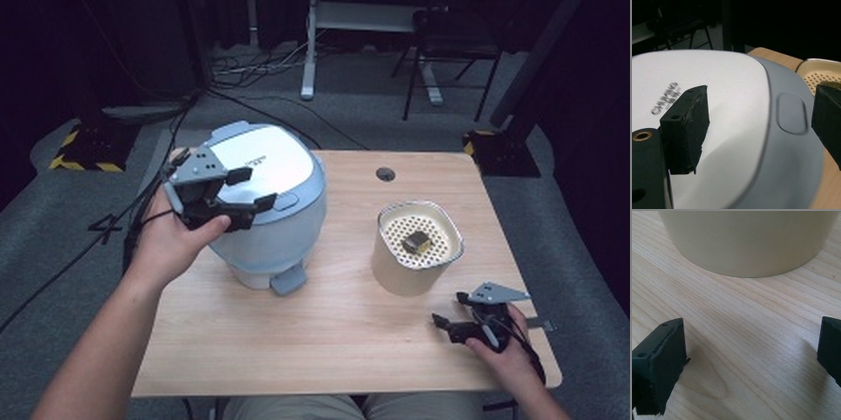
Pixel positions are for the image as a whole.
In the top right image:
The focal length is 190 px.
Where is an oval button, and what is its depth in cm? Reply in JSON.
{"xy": [792, 113], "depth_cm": 13.5}
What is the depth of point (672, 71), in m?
0.177
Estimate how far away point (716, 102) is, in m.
0.149
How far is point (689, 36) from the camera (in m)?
2.186
